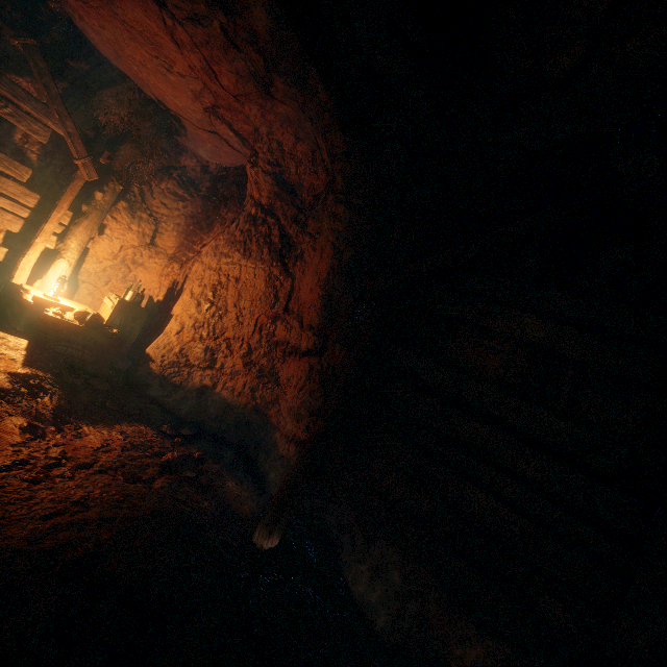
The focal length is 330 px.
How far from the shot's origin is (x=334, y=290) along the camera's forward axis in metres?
4.21

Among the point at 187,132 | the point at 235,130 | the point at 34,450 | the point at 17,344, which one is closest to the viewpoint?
the point at 34,450

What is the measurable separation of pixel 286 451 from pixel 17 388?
9.87 ft

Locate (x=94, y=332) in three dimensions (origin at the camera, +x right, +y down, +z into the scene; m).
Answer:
(-3.79, -0.01, 5.29)

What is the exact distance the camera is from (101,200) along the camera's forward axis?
5941mm

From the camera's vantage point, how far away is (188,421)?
5129 millimetres

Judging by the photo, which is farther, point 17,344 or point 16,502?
point 17,344

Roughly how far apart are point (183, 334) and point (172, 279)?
196cm

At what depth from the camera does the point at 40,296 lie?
530 cm

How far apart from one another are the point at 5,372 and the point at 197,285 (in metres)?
2.85

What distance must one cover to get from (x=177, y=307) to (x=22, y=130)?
3602mm

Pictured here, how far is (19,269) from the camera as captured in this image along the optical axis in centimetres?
552

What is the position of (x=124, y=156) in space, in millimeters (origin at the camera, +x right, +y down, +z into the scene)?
(-3730, -3153, 5953)

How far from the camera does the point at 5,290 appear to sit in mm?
5480

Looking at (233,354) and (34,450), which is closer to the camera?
(34,450)

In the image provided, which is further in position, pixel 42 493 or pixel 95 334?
pixel 95 334

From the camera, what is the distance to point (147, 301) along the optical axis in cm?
735

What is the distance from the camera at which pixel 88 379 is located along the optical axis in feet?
15.3

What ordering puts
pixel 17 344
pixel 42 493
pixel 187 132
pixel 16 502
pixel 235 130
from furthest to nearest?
1. pixel 187 132
2. pixel 235 130
3. pixel 17 344
4. pixel 42 493
5. pixel 16 502

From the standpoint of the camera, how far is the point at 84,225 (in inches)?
231

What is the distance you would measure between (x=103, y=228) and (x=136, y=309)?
6.17 feet

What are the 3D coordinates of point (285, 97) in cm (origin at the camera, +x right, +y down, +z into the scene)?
(-61, -296, 418)

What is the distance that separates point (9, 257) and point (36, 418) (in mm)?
3747
